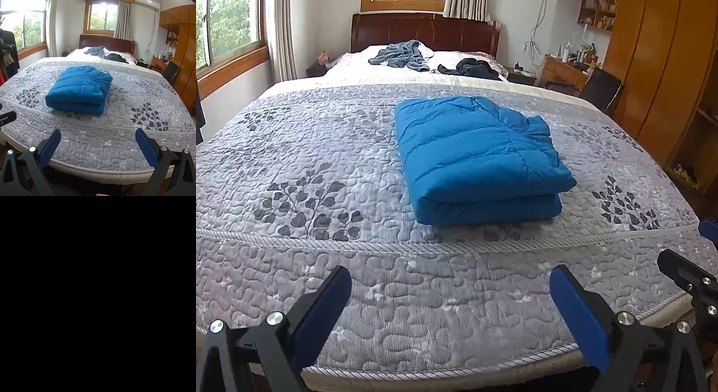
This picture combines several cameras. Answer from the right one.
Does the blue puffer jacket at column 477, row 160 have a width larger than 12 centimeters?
Yes

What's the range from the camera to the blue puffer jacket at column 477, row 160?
The estimated depth of the blue puffer jacket at column 477, row 160 from the camera is 28.8 centimeters.

